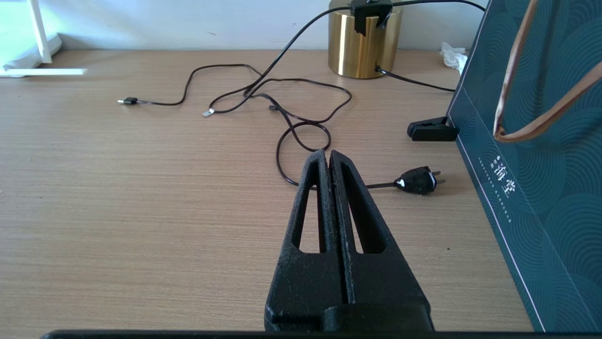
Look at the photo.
### Does the small white scrap at (454,58) miss out on being the more distant of it and the small black plug at (416,181) from the lens?
no

### Scanning the photo bottom row first and moving up, which gets encountered earlier, the small black plug at (416,181) or the small white scrap at (454,58)?
the small black plug

### If a photographer sorted just the small black plug at (416,181) and the small white scrap at (454,58) into near and far layers, would the small black plug at (416,181) go in the background or the foreground?
the foreground

